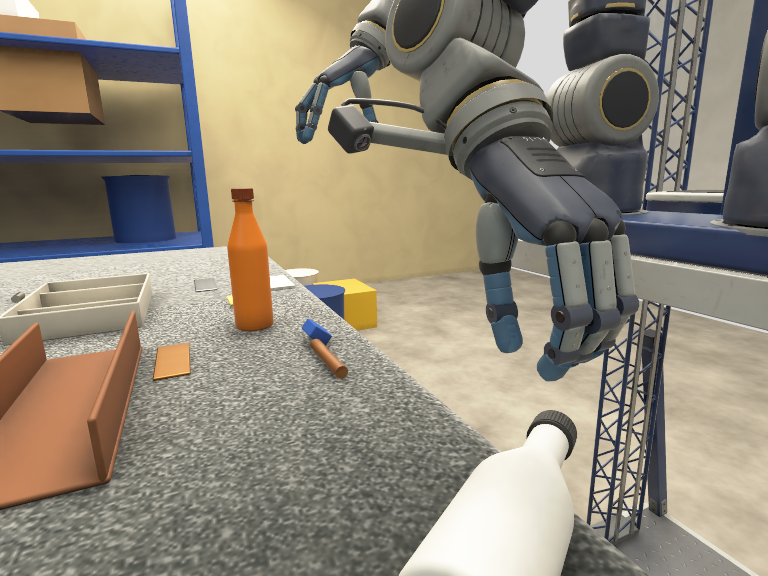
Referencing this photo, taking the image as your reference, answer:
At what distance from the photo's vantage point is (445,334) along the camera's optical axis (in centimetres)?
305.9

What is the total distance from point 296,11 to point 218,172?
1550 mm

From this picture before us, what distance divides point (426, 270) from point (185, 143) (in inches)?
104.53

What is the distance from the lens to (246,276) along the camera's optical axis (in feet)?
2.200

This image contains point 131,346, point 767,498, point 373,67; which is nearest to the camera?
point 131,346

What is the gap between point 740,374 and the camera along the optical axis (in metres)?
2.359

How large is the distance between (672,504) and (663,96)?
558.0cm

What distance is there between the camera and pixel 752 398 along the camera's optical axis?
2.106 meters

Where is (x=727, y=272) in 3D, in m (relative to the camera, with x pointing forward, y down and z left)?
(0.424, -0.015, -0.330)

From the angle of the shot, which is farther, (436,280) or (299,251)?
(436,280)

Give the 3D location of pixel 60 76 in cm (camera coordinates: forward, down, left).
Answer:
(259.7, -124.4, 190.3)

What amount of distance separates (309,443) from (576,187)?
11.99 inches

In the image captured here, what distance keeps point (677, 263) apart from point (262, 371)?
0.488 m

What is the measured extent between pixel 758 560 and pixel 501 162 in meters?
1.617

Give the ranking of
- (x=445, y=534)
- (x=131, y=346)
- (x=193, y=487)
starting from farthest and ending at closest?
(x=131, y=346)
(x=193, y=487)
(x=445, y=534)

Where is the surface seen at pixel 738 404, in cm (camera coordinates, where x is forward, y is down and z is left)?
(205.4, 54.2, -164.9)

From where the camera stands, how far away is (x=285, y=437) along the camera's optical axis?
0.405 m

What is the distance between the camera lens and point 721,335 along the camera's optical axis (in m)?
2.931

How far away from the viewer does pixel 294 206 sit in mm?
4170

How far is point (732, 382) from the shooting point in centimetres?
227.1

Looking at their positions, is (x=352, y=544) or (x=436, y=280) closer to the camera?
(x=352, y=544)

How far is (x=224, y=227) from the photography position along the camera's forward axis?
3957mm

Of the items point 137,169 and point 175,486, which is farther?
point 137,169
